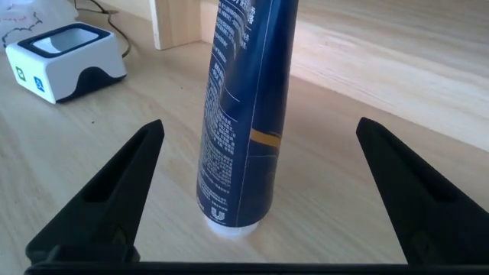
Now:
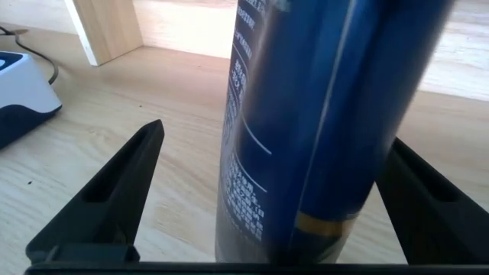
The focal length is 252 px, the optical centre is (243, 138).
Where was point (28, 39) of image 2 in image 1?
[117, 19]
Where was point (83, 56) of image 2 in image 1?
[152, 40]
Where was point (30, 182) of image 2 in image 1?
[93, 122]
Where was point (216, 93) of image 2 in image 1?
hidden
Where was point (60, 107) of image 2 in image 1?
[125, 75]
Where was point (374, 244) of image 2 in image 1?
[315, 228]
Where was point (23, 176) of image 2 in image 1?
[89, 117]
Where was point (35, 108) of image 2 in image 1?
[108, 72]
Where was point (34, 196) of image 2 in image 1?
[93, 132]
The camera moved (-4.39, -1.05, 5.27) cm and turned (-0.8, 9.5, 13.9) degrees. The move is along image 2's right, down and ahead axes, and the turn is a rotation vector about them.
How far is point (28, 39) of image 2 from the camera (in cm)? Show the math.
Same point in image 1: (117, 19)
Lens distortion: small
Without the rotation = (117, 19) rotated by (0.8, -9.5, -13.9) degrees = (29, 44)
Parallax in y = 44 - 39 = 5 px, too small to triangulate
Depth by eye ≈ 51.0 cm
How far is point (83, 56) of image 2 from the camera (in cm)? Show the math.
Same point in image 1: (152, 40)
Lens distortion: small
Without the rotation = (152, 40) rotated by (0.8, -9.5, -13.9) degrees = (77, 60)
Parallax in x = 77 - 83 = -6 px, too small to triangulate
Depth by eye ≈ 43.3 cm
